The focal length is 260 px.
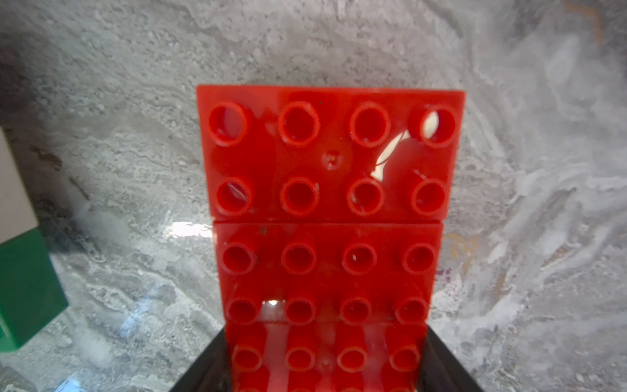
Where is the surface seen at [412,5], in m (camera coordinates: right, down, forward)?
(0.034, -0.061, 0.086)

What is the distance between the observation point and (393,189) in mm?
65

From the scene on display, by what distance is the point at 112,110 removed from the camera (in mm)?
99

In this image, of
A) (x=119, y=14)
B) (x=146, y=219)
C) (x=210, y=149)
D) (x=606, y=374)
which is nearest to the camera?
(x=210, y=149)

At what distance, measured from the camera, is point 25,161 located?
10.6 cm

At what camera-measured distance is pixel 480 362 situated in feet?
0.448

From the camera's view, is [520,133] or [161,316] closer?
[520,133]

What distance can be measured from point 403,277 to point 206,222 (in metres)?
0.082

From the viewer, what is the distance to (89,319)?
0.130m

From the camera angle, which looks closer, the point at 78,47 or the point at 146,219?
the point at 78,47

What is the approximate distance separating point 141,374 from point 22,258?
0.284 feet

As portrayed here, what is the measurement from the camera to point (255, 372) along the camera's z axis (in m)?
0.082

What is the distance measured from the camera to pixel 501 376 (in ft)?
0.459

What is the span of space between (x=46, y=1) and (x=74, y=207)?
69 millimetres

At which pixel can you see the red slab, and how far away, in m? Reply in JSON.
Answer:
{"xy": [328, 205], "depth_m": 0.066}

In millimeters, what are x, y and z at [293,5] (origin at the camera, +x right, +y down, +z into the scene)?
(-7, -60, 87)

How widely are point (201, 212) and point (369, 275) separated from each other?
0.076m

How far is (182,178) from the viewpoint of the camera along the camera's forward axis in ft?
0.351
